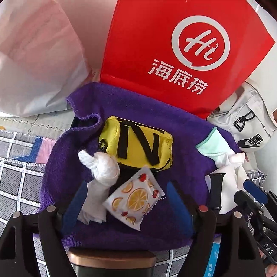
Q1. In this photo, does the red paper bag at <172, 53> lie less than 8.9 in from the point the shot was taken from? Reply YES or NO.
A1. YES

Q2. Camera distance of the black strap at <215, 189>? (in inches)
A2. 7.2 in, roughly.

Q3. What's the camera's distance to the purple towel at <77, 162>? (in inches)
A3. The camera is 5.1 in from the purple towel at <77, 162>.

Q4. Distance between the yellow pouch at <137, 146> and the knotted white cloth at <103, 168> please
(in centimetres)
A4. About 5.7 cm, straight-line.

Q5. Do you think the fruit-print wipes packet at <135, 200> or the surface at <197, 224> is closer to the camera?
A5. The surface at <197, 224> is closer.

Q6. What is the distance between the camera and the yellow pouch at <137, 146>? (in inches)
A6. The depth is 6.5 in.

